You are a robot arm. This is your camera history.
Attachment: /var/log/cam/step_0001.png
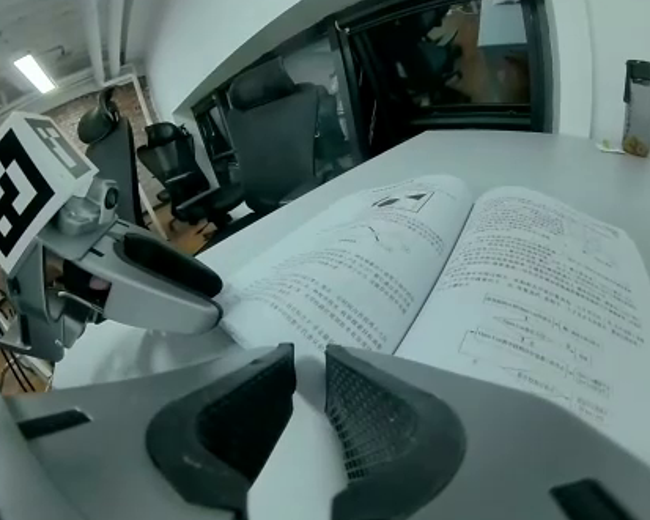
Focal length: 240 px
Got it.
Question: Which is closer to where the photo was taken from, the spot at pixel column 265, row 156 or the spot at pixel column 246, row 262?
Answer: the spot at pixel column 246, row 262

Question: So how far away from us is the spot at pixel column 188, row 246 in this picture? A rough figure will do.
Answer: 209 cm

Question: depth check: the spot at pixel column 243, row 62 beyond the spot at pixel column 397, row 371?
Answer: yep

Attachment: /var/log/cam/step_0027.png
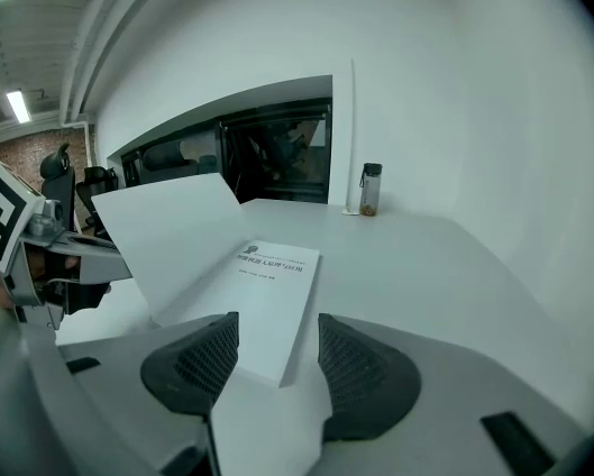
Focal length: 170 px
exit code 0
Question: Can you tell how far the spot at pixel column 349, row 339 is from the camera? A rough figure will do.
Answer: 8 cm

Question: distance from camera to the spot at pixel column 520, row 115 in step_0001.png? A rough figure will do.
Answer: 100 cm

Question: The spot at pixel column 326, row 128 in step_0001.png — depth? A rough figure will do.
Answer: 140 cm

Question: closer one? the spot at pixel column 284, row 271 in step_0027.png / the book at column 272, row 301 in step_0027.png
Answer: the book at column 272, row 301 in step_0027.png

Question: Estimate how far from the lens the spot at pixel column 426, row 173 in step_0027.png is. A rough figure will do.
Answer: 62 cm

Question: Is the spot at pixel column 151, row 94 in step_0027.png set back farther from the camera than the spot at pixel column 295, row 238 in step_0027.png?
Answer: yep

